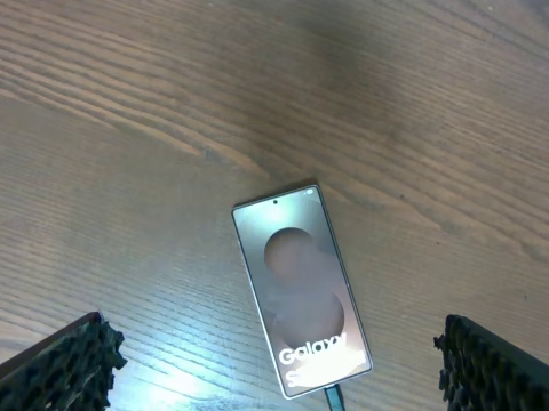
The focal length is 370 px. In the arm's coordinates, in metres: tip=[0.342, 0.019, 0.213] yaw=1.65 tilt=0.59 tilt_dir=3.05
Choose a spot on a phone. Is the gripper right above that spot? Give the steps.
Phone: pixel (299, 280)
Spot straight below the gripper: (255, 278)
Error right in the picture ≈ 0.037 m
Error up in the picture ≈ -0.002 m
Picture right, in the arm's axes = (cos(yaw), sin(yaw)) = (cos(1.65), sin(1.65)) = (-0.079, 0.997)
Picture up, in the arm's axes = (-sin(yaw), cos(yaw)) = (-0.997, -0.079)
Move = error right × picture right + error up × picture up = 0.037 × (-0.079, 0.997) + (-0.002) × (-0.997, -0.079) = (-0.001, 0.037) m
New position = tip + move = (0.342, 0.019) + (-0.001, 0.037) = (0.341, 0.056) m
Length of the move = √((-0.001)² + 0.037²) = 0.037 m
Lined up (within 0.02 m)? 0.037 ≥ 0.02, so no
